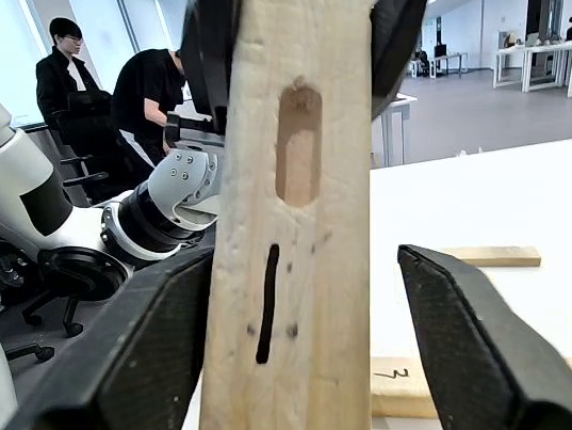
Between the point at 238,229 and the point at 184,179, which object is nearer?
the point at 238,229

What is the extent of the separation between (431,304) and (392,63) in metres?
0.064

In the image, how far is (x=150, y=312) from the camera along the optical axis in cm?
6.2

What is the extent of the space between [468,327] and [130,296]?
0.221ft

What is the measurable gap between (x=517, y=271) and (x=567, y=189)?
9.30 inches

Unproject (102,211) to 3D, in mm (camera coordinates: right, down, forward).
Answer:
(-167, -2, 306)

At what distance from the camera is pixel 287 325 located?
74 mm

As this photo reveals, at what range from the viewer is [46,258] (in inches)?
11.20

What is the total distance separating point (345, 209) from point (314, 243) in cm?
1.2

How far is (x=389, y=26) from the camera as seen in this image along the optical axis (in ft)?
0.283

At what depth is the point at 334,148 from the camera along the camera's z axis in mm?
86

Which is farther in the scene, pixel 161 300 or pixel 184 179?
pixel 184 179

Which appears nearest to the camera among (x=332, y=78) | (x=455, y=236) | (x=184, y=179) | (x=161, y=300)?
(x=161, y=300)

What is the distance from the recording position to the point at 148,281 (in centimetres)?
7.0

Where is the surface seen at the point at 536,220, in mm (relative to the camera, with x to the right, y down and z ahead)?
(317, 7, 396)

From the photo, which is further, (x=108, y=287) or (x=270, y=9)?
(x=108, y=287)

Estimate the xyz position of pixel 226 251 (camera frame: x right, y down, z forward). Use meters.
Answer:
(-0.015, 0.009, 0.080)

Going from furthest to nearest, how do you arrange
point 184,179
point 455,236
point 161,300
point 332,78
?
point 455,236
point 184,179
point 332,78
point 161,300

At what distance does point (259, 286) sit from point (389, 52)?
6.9cm

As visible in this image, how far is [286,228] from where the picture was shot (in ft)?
0.266

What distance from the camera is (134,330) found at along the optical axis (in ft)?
0.189

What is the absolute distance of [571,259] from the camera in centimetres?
31.3

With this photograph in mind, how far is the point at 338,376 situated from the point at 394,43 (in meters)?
0.084
